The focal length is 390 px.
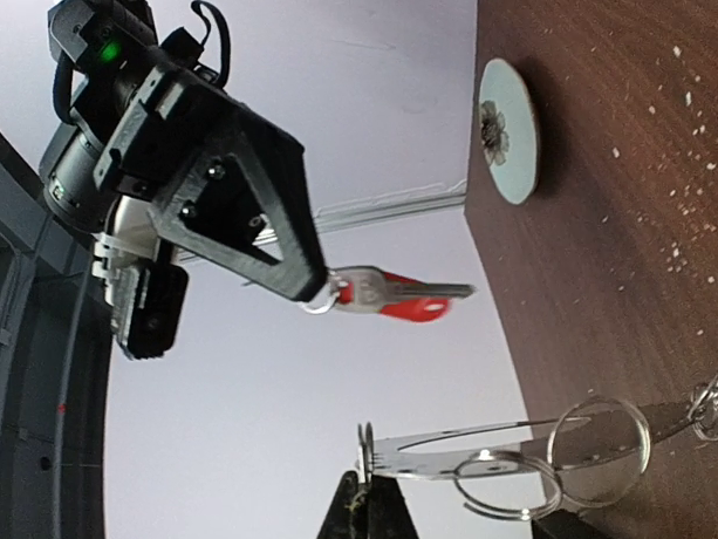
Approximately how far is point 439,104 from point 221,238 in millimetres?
675

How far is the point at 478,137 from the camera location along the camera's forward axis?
0.665 m

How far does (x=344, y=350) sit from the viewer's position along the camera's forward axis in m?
0.795

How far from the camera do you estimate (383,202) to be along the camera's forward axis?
0.940m

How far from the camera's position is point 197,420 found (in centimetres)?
76.4

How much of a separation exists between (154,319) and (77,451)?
11.085 ft

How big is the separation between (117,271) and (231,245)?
84 millimetres

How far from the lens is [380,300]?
145 mm

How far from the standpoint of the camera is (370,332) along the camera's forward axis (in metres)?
0.807

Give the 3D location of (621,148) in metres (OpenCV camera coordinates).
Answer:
(0.221, -0.105, 0.272)

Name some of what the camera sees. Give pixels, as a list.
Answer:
- wire ring (597, 450)
- keyring (498, 456)

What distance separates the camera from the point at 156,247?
0.189 m

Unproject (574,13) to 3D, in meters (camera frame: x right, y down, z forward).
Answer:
(0.196, -0.238, 0.274)

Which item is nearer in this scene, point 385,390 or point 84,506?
point 385,390

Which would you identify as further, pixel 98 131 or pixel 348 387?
pixel 348 387

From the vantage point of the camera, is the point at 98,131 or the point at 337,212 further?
the point at 337,212

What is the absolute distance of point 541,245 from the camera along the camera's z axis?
0.492 meters

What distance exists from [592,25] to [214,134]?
322mm
